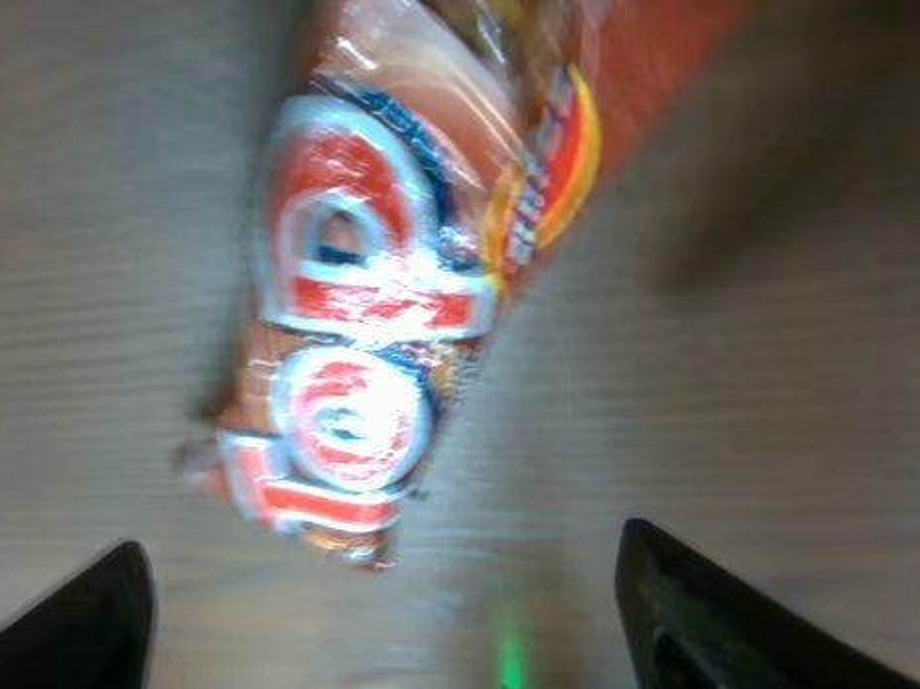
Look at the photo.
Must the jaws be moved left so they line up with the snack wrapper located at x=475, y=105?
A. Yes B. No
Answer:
B. No
